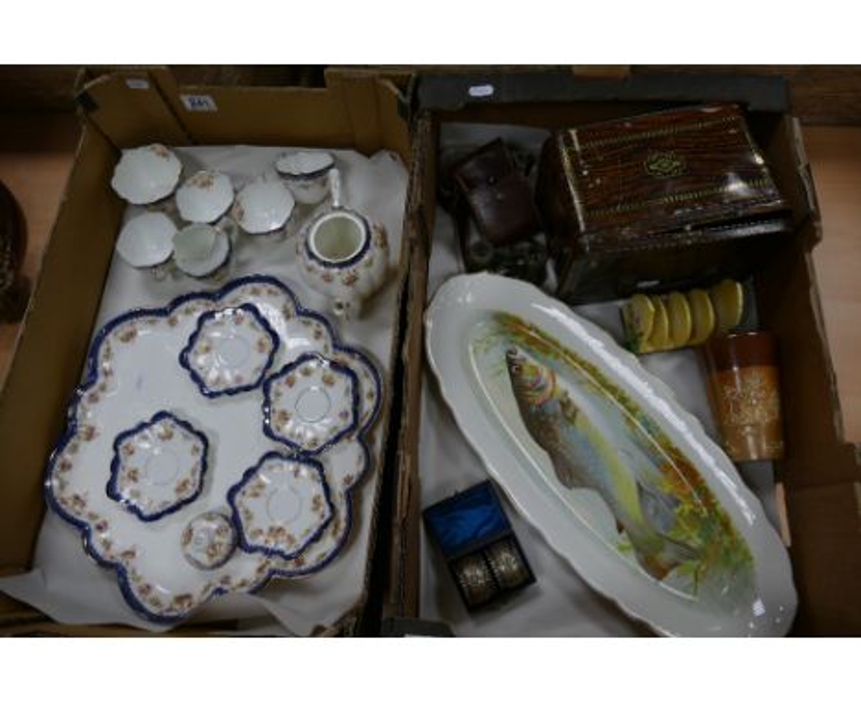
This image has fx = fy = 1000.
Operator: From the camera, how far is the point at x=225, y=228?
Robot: approx. 4 feet
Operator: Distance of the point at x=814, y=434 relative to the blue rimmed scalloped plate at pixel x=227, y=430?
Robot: approx. 2 feet
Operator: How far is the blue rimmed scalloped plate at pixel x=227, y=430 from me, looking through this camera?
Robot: approx. 4 feet
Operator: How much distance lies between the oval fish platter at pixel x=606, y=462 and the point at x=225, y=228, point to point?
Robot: approx. 2 feet
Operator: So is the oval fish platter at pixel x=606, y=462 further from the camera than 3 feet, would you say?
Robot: yes
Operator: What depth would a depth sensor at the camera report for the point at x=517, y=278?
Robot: approx. 4 feet
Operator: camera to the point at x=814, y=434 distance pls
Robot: approx. 4 feet
